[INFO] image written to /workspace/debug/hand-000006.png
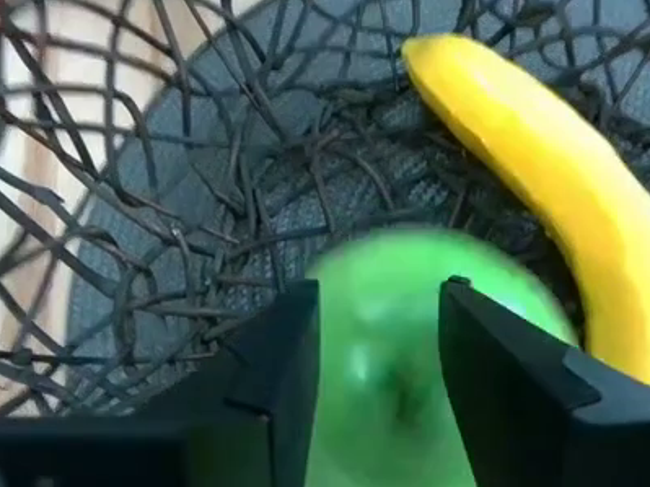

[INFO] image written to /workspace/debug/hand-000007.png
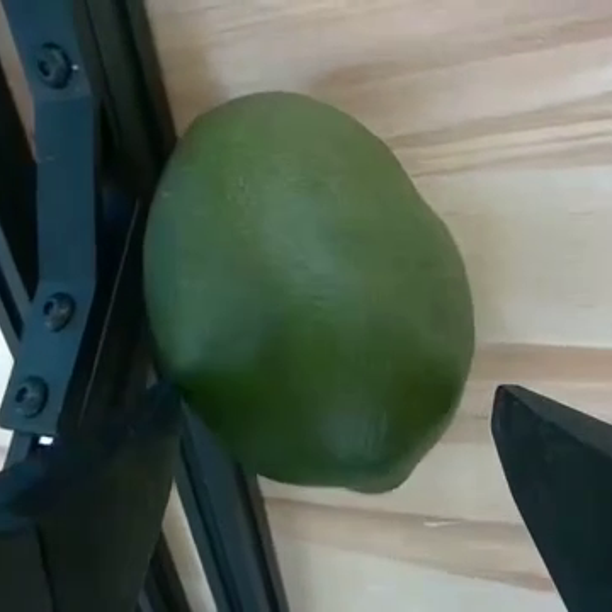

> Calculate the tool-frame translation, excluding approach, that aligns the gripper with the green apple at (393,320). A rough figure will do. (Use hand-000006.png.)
right by 1 millimeter, down by 6 millimeters
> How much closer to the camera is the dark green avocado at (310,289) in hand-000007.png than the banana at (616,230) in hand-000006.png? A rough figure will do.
65 millimeters
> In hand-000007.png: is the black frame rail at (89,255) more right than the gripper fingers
no
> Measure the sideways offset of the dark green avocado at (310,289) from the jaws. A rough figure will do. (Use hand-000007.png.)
left by 7 millimeters
